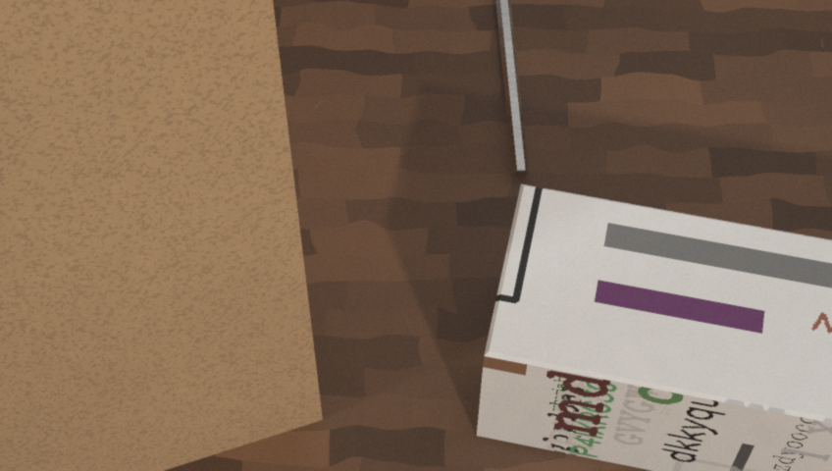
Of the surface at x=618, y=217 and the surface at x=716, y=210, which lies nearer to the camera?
The surface at x=618, y=217 is closest.

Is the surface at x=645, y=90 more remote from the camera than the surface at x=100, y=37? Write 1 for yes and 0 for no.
1

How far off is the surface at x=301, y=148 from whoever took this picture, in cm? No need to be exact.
It's roughly 38cm from the lens.

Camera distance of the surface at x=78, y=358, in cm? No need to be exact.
Approximately 28cm.

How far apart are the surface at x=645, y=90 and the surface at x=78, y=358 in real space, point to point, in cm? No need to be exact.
I get 18cm.

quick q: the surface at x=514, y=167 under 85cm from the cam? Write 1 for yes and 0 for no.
1

